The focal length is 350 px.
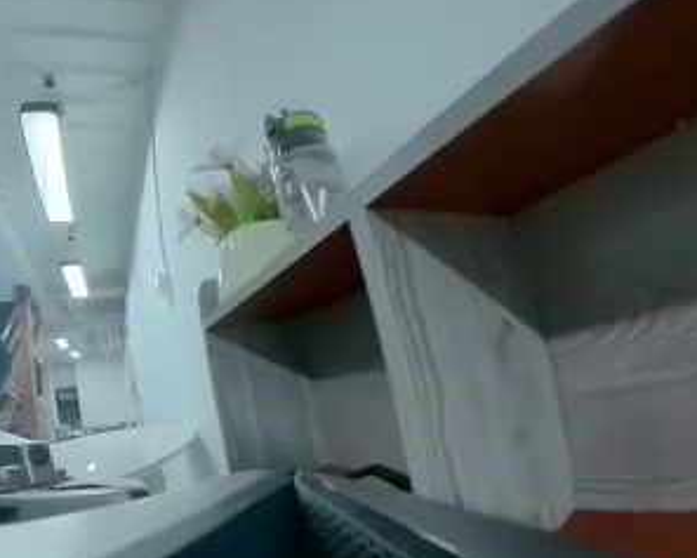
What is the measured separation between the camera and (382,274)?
0.16 metres

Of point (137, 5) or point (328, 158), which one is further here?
point (137, 5)

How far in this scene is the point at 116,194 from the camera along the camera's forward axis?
2.49 metres

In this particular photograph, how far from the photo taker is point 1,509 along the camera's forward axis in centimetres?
12.4

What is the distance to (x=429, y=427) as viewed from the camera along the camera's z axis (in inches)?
5.74

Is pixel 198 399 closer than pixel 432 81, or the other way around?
pixel 432 81

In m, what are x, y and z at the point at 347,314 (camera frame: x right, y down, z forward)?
(-0.001, 0.039, 0.386)

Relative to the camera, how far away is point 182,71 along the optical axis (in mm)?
976

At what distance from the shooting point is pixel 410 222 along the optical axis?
17.7 centimetres

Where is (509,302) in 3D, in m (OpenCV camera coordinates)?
(0.097, 0.014, 0.208)

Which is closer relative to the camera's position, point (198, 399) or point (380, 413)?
point (380, 413)

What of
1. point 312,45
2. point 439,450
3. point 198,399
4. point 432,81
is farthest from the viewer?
point 198,399

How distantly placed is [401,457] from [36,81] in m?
2.31

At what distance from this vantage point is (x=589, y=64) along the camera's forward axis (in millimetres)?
98

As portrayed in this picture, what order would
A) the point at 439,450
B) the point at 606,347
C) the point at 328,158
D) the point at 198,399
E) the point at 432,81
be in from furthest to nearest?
the point at 198,399 → the point at 328,158 → the point at 432,81 → the point at 606,347 → the point at 439,450

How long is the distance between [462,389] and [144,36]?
2.05m

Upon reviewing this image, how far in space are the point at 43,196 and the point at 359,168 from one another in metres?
2.35

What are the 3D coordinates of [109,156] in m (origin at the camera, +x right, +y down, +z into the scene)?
(-1.654, -0.879, 2.072)

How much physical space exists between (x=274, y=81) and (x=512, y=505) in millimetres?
558

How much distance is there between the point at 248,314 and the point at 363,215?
0.758ft

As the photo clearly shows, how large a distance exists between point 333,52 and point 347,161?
5.28 inches

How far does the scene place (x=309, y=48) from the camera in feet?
1.31

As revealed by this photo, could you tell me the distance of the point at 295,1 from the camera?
0.42 meters
